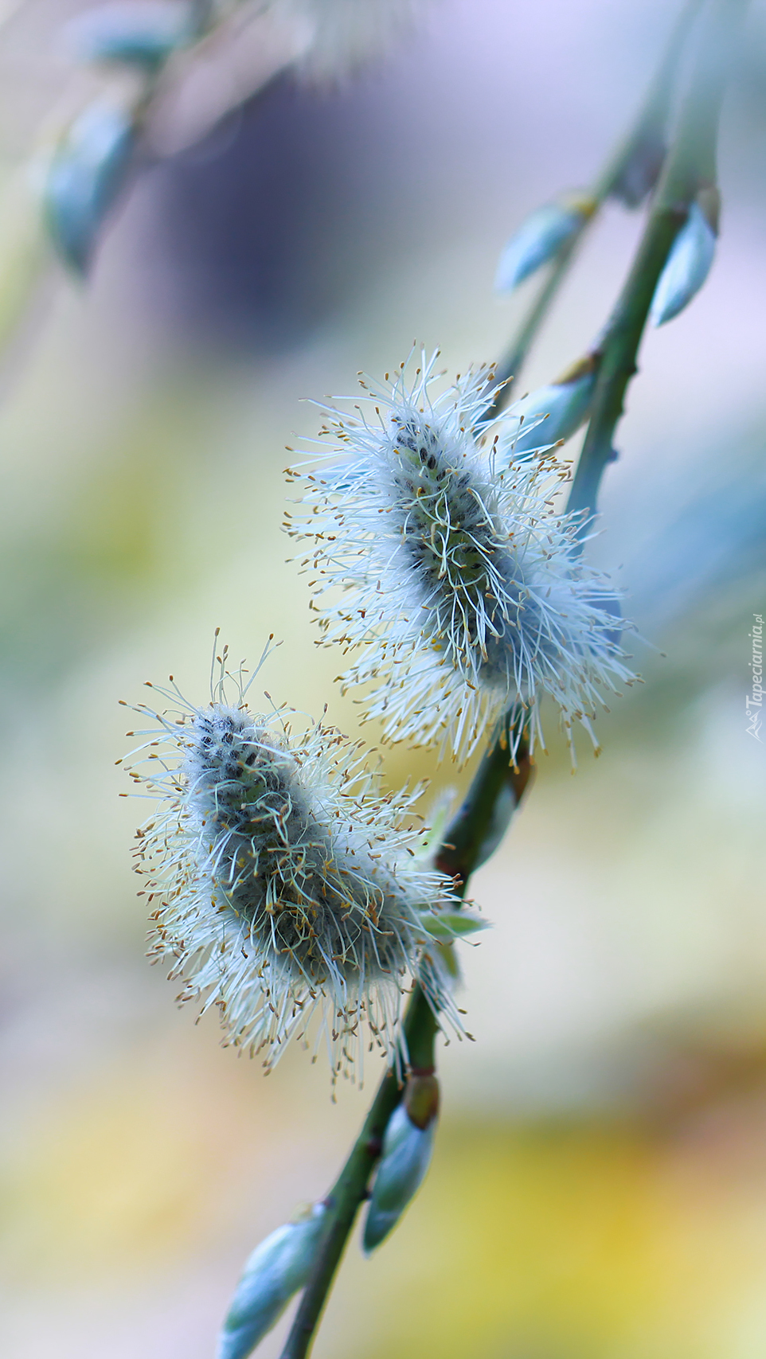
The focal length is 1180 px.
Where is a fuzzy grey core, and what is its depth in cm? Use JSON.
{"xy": [462, 560], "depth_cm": 8.4}
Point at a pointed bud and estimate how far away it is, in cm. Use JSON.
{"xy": [402, 1158], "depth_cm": 8.6}
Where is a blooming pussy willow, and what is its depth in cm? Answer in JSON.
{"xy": [284, 876], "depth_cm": 7.8}
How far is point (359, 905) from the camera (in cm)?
8.2
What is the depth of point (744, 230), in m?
0.12
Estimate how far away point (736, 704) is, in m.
0.12
